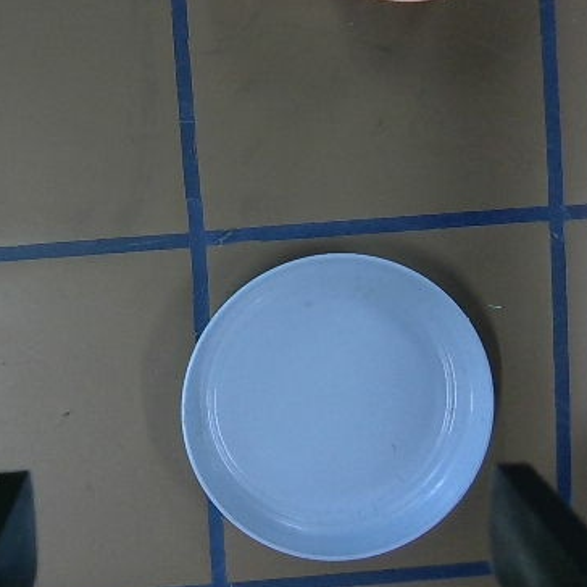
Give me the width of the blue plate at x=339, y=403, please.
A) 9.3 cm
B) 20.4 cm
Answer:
B
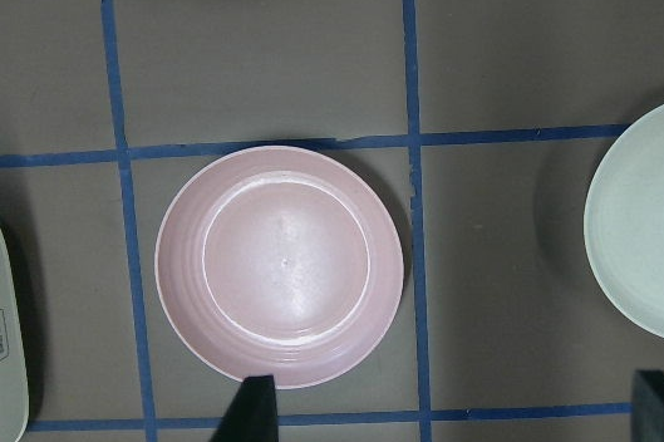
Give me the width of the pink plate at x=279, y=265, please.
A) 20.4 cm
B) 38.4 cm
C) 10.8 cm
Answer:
A
